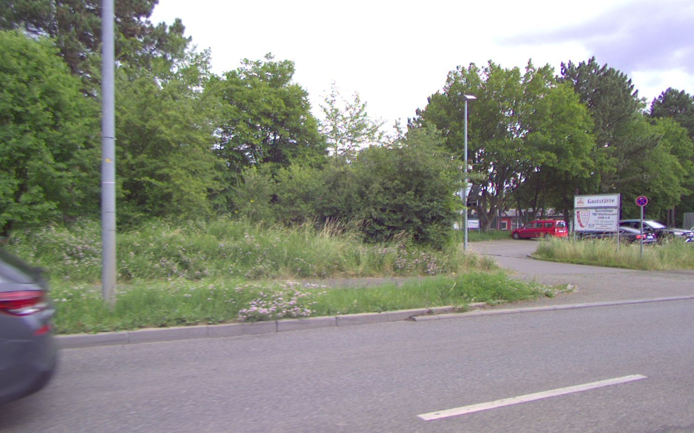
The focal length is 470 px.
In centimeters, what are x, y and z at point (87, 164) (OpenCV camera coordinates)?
(-660, -127, 1159)

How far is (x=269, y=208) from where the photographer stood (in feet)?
49.0

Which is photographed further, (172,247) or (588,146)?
(588,146)

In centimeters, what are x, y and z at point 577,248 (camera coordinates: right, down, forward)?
(1084, 147, 2347)

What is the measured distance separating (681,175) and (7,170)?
61.3 metres

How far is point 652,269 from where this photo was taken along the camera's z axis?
767 inches

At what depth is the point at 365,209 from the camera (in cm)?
1576

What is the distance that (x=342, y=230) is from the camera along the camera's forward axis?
637 inches

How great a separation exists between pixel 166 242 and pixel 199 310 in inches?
206

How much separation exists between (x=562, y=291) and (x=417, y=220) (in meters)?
5.30

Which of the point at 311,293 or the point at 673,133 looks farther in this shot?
the point at 673,133

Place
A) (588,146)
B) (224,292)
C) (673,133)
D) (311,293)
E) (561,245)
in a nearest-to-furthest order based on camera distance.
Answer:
(224,292), (311,293), (561,245), (588,146), (673,133)

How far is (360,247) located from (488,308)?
6429 millimetres

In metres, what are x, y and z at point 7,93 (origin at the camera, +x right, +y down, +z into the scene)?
(-7.30, -2.56, 9.72)

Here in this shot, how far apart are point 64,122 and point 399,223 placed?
10240 millimetres

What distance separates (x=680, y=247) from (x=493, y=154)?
56.4ft

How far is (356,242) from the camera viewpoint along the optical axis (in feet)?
47.6

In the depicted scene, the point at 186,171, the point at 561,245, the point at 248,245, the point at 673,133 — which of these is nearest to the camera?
the point at 248,245

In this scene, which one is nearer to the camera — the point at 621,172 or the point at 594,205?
the point at 594,205

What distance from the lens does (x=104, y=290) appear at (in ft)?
10.8

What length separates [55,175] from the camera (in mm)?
10865

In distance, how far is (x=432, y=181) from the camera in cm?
1627

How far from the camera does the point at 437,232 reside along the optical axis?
16215 mm
